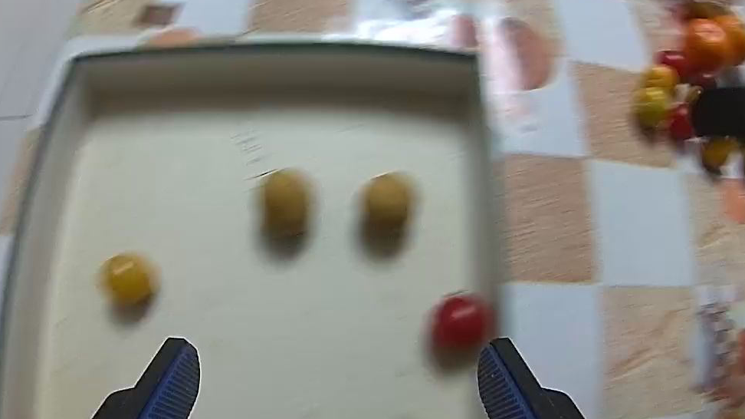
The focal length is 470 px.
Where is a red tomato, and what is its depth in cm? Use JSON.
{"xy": [463, 318], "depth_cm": 17.7}
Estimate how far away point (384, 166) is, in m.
0.218
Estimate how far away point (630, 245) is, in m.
0.204
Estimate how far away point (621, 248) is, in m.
0.204
